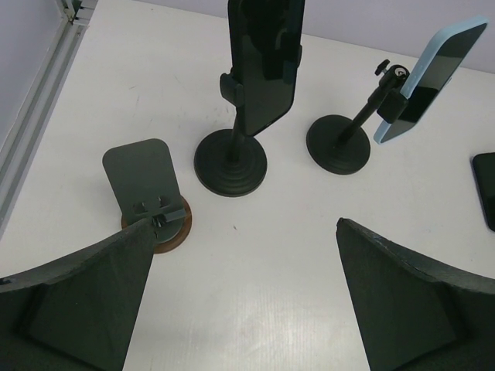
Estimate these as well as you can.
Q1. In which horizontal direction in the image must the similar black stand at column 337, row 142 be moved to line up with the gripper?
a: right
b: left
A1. b

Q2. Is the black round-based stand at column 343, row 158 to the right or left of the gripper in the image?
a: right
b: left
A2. a

